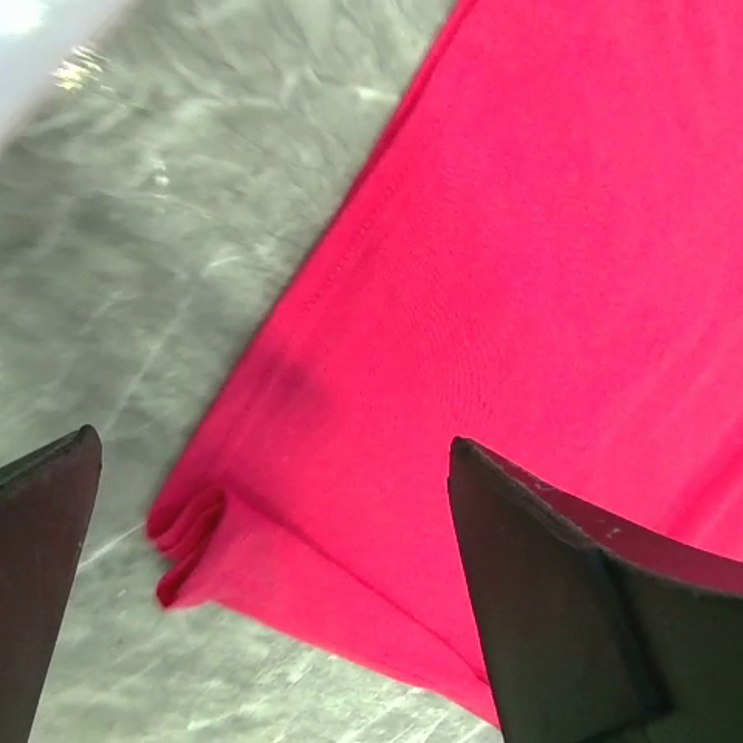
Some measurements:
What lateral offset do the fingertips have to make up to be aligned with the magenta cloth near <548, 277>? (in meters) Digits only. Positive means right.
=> 0.117
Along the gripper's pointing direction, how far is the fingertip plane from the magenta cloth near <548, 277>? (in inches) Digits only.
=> 5.0
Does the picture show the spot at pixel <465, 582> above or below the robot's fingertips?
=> below
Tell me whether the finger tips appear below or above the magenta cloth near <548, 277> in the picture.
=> below
